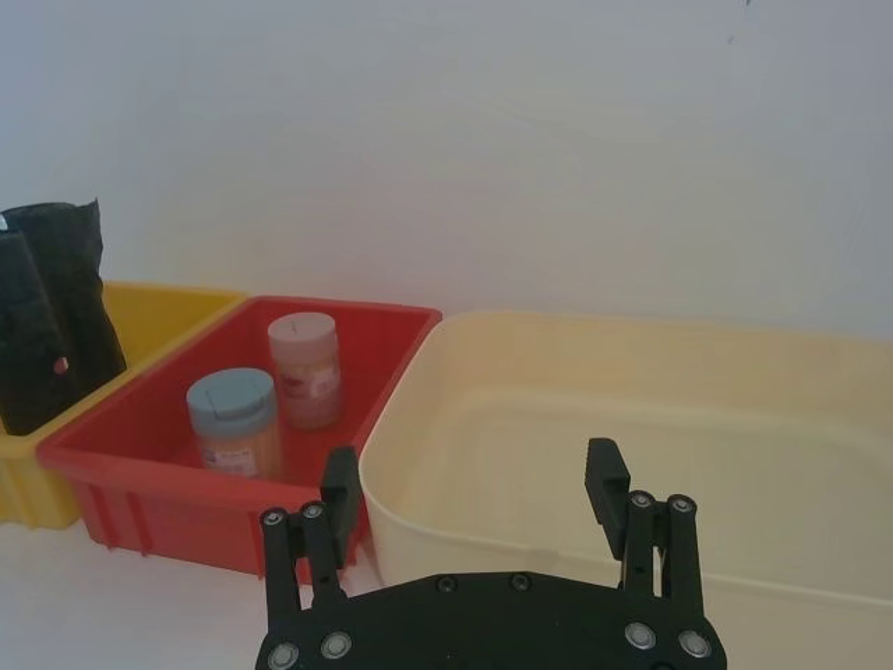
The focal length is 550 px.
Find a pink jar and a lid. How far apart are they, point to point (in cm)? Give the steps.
Pink jar: at (304, 335), depth ≈ 39.4 cm
Lid: at (230, 404), depth ≈ 31.1 cm
Gap in the image plane ≈ 4.4 cm
Depth gap = 39.4 - 31.1 = 8.3 cm
Total distance = √(gap in the image plane² + depth gap²) = √(4.4² + 8.3²) = 9.4 cm
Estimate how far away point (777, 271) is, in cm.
47.0
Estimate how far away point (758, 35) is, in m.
0.408
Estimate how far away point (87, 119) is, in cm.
54.8
